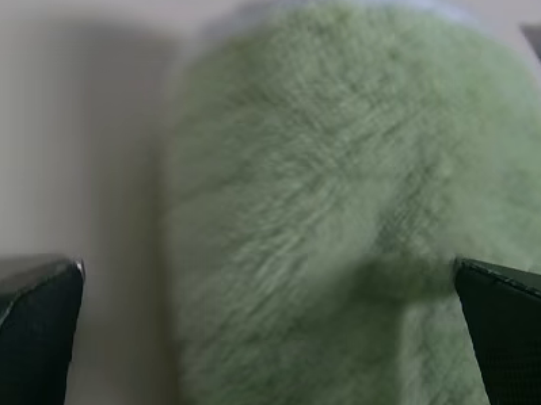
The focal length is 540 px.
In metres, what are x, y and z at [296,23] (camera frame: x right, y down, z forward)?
(0.005, -0.033, 0.101)

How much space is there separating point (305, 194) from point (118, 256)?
37 mm

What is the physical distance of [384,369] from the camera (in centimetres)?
9.8

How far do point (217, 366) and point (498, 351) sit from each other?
0.149ft

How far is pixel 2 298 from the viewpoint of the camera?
6.9 centimetres

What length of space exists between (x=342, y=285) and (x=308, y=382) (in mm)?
18

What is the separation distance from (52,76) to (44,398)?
70 millimetres

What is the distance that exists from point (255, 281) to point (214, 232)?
0.01 metres

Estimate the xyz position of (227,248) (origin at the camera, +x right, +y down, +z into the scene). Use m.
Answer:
(-0.007, 0.008, 0.090)

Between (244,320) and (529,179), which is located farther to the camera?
(529,179)

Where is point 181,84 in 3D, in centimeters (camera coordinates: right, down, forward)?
(-1.8, -2.3, 10.7)

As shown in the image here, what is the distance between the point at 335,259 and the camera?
0.10 meters

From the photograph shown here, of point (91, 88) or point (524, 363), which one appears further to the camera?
point (91, 88)

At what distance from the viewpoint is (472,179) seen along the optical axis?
0.12 m

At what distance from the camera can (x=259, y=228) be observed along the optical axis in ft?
0.29

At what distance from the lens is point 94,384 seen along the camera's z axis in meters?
0.09

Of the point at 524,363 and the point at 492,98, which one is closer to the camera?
the point at 524,363

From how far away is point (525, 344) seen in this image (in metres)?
0.08

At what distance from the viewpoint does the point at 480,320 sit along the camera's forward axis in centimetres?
9.2

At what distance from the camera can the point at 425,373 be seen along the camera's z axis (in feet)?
0.34

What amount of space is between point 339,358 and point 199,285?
28mm
